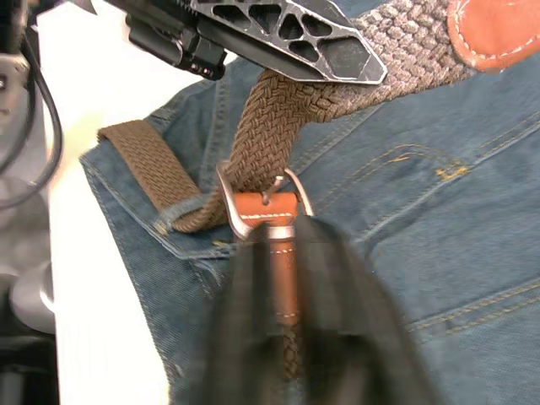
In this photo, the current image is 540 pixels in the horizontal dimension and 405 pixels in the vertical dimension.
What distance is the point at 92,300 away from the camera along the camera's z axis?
0.220 metres

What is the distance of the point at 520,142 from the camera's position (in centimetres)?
20.7

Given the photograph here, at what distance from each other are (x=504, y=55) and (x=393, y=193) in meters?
0.120

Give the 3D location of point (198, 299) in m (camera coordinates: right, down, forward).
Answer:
(-0.042, 0.059, 0.190)

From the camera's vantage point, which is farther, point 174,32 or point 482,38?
point 174,32

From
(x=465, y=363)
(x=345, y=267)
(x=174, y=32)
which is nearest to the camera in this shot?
(x=345, y=267)

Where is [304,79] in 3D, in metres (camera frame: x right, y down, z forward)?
(0.011, -0.038, 0.105)

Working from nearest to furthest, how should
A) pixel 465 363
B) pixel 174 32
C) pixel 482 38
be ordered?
pixel 482 38, pixel 174 32, pixel 465 363

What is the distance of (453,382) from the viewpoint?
0.149m

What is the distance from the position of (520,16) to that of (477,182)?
129mm

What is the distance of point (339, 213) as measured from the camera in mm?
205

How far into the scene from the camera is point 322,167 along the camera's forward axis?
0.232 metres

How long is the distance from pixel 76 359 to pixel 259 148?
0.188 metres

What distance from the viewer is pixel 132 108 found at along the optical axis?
0.319m

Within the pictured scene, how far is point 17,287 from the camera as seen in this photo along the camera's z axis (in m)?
0.301

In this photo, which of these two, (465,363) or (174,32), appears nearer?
(174,32)

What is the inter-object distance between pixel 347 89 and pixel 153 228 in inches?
5.98

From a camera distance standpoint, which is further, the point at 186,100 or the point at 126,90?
the point at 126,90

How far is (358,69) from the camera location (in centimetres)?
10.0

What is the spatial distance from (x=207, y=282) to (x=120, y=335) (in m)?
0.070

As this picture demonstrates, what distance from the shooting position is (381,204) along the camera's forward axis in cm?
20.4

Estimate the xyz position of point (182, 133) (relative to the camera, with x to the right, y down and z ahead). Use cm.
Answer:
(-6.8, -5.0, 25.5)

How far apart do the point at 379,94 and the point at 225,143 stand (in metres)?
0.153
